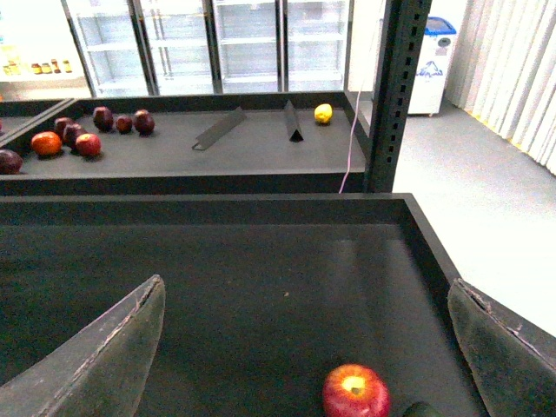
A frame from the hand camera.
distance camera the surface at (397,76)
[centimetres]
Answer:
About 64.9 centimeters.
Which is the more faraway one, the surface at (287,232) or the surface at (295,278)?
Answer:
It would be the surface at (287,232).
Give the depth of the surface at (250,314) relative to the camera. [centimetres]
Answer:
About 59.8 centimeters.
